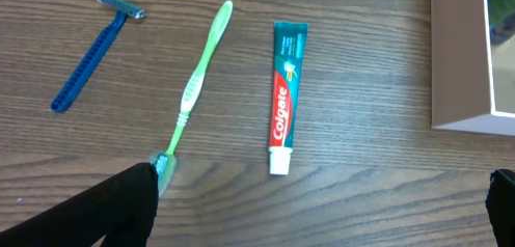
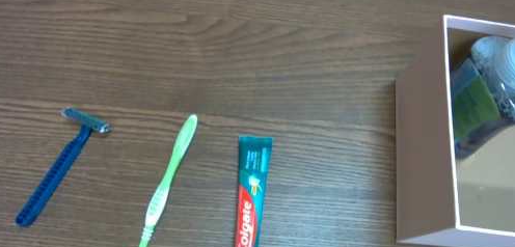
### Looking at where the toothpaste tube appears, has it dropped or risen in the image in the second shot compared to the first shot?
dropped

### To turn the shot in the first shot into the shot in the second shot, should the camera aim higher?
yes

